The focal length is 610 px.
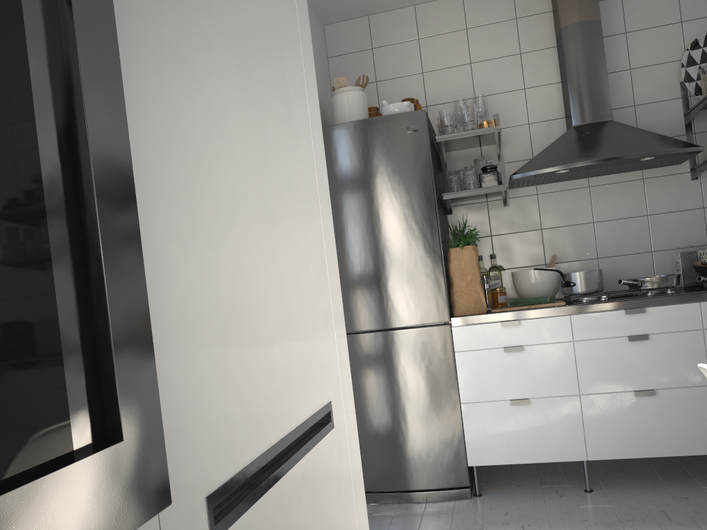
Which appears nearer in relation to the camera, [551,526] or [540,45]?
[551,526]

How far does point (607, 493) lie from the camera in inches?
105

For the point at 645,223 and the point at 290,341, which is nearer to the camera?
the point at 290,341

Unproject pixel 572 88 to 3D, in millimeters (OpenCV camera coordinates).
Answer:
(1100, -1008, 3080)

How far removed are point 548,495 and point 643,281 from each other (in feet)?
3.44

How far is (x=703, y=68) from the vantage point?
2961 millimetres

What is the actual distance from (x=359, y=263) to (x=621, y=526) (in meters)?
1.52

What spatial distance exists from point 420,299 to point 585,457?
1000 millimetres

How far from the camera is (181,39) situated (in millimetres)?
638

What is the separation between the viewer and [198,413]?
0.58 metres

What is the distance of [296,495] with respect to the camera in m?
0.81

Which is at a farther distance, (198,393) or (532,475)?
(532,475)

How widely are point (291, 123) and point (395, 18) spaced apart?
2.82 metres

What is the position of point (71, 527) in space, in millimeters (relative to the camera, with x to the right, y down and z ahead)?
(-176, 149, 383)

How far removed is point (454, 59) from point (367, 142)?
966 mm

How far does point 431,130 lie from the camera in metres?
3.03

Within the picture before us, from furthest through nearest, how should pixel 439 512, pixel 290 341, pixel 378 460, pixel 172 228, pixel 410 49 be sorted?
pixel 410 49 → pixel 378 460 → pixel 439 512 → pixel 290 341 → pixel 172 228

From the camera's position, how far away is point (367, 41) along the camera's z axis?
352 cm

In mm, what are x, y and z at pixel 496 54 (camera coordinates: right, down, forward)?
(782, -1289, 3357)

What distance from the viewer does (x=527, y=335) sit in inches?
107

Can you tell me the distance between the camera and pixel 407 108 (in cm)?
293

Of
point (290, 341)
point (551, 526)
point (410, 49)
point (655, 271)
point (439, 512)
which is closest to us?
point (290, 341)

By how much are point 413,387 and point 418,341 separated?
0.21 m
